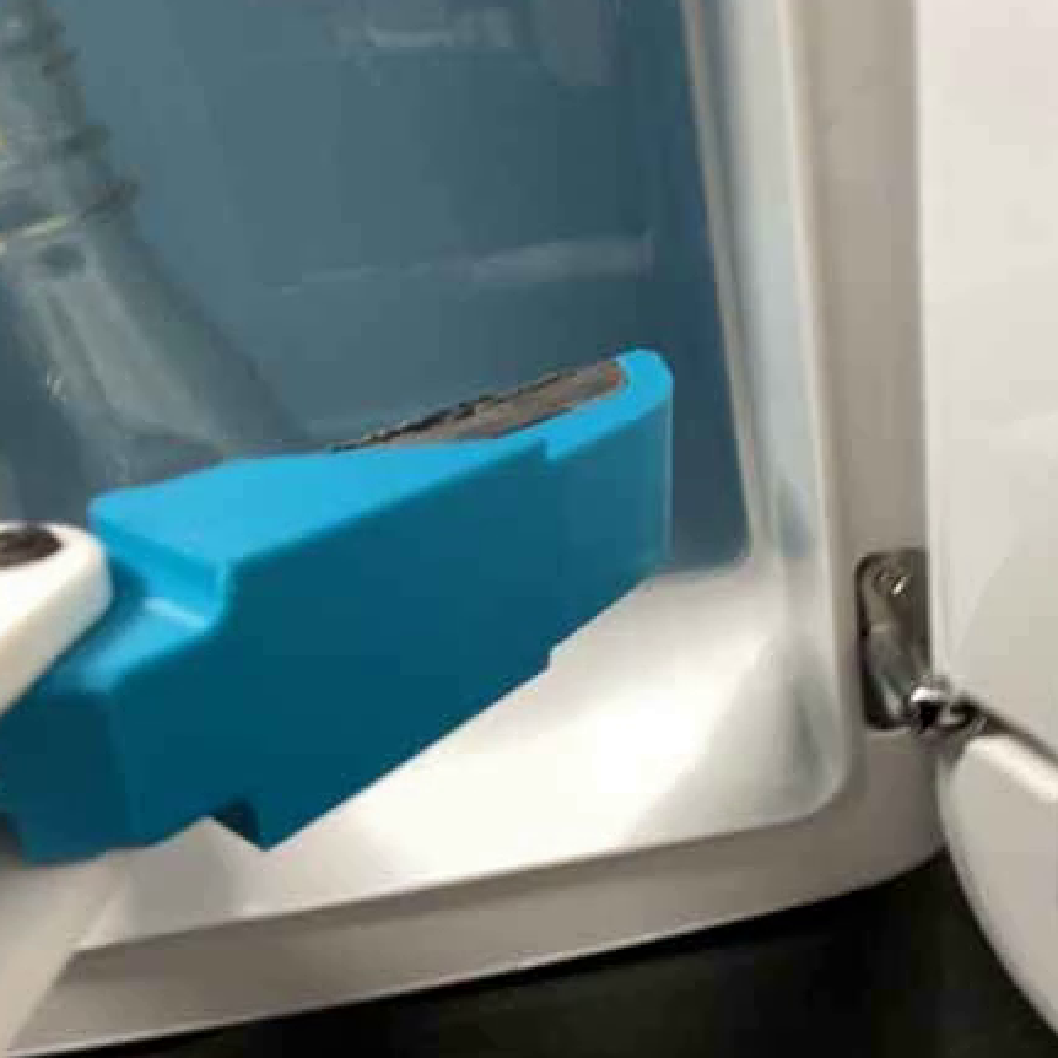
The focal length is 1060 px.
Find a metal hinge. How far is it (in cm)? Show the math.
Location: (911, 695)
Edges: (900, 551), (927, 733)
Size in pixels = sqrt((927 - 900)^2 + (733 - 551)^2) = 184 px
Real size ≈ 2.7 cm
Depth = focal length * real size / size in pixels = 1060 * 2.7 / 184 = 15.6 cm
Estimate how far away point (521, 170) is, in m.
0.202
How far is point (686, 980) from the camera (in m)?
0.189
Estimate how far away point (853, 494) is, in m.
0.156
